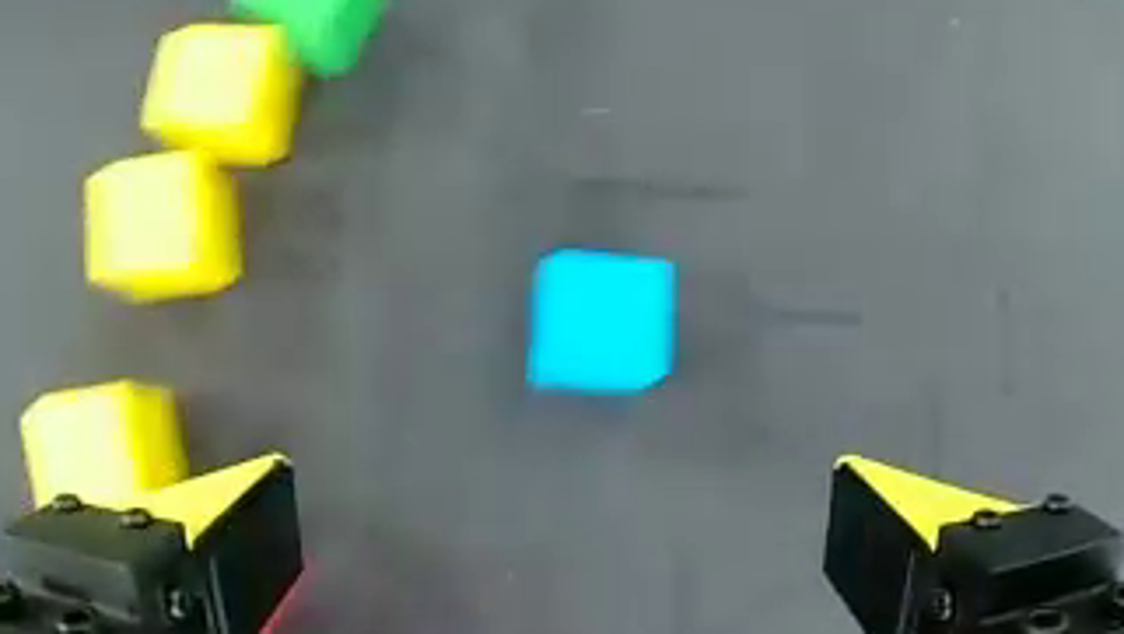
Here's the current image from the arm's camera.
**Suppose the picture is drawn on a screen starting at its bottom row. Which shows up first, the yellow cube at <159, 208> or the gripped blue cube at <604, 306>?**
The gripped blue cube.

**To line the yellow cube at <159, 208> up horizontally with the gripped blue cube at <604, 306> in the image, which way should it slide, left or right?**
Right.

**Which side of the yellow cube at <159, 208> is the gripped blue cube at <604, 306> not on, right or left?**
Left.

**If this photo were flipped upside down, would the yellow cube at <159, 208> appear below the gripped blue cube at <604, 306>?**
Yes.

